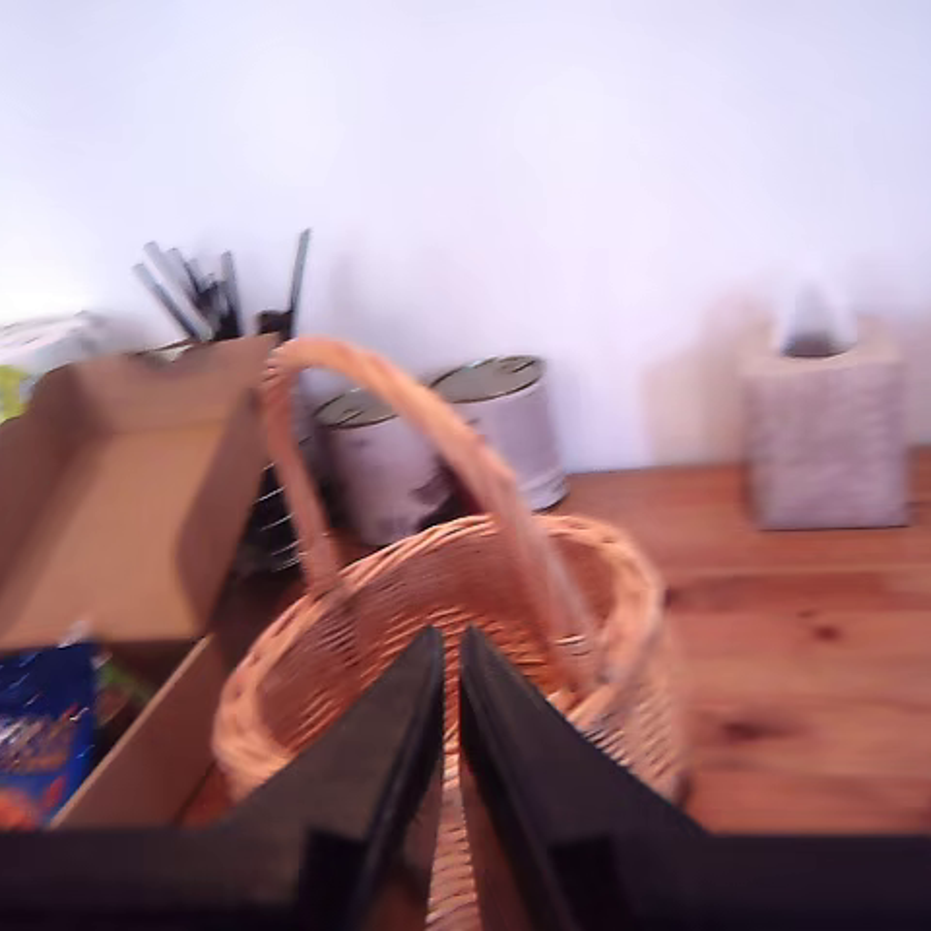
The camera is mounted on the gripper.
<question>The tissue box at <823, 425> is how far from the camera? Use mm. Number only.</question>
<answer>597</answer>
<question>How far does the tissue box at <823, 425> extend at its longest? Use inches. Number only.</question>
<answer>6.6</answer>
